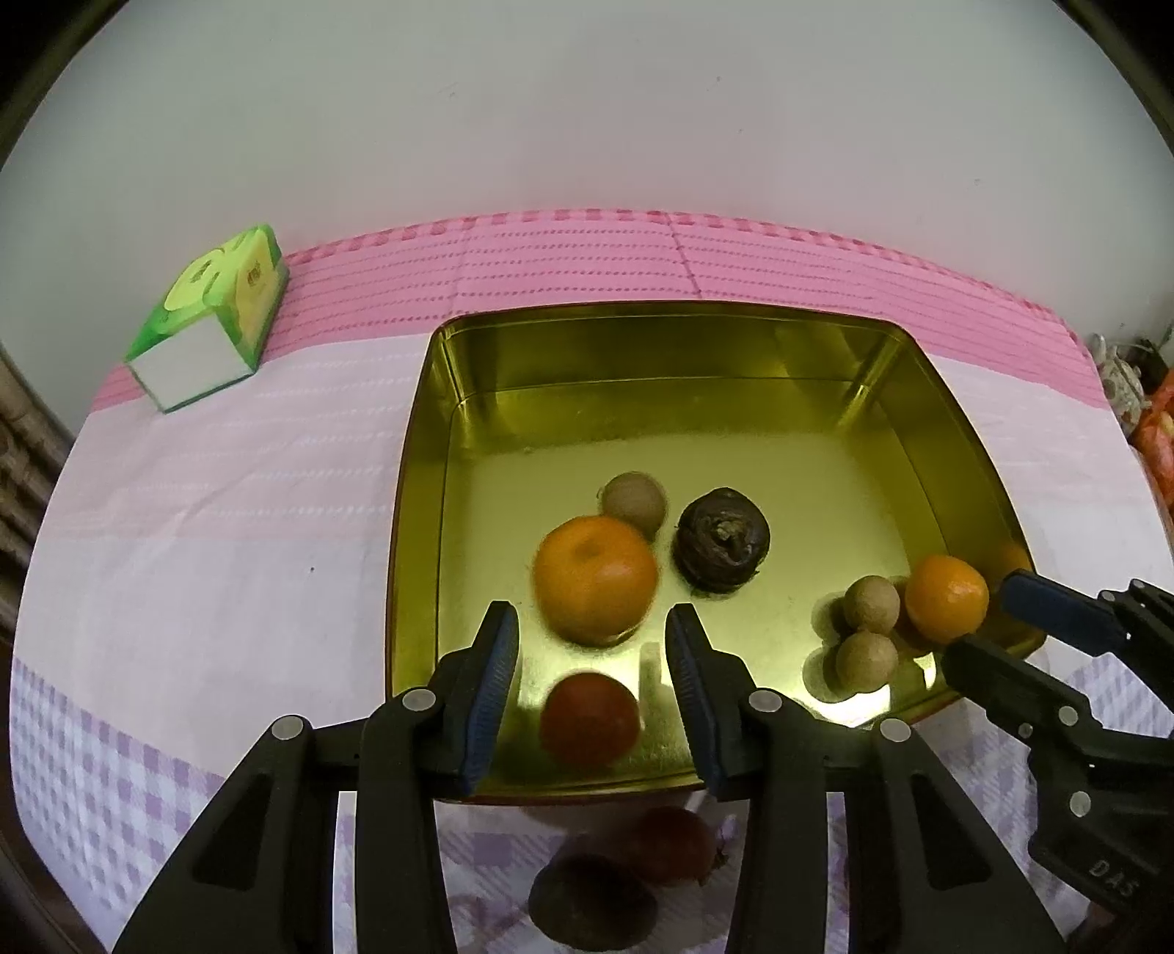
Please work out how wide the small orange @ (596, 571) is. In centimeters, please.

Around 4.0 cm across.

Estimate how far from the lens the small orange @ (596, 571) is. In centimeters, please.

Somewhere near 13.5 cm.

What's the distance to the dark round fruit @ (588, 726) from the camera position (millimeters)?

The camera is 116 mm from the dark round fruit @ (588, 726).

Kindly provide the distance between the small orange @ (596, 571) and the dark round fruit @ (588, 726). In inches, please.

approx 1.8 in

